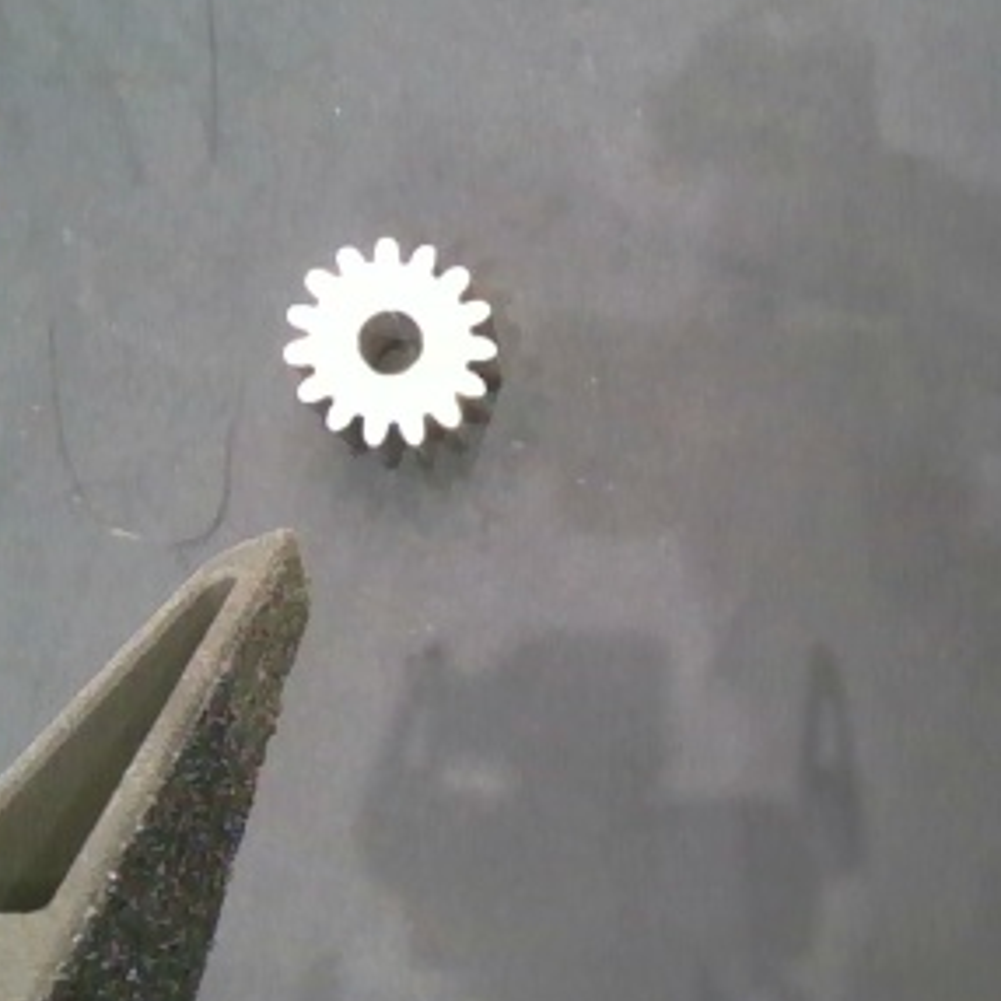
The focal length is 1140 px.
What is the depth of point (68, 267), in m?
0.295
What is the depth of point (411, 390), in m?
0.271
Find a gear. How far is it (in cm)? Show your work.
Location: (393, 348)
Opposite edges: (288, 343), (495, 343)
Size in pixels = 495 - 288 = 207 px
Actual size ≈ 4.9 cm
Depth = focal length * actual size / size in pixels = 1140 * 4.9 / 207 = 27.0 cm
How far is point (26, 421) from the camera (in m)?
0.294
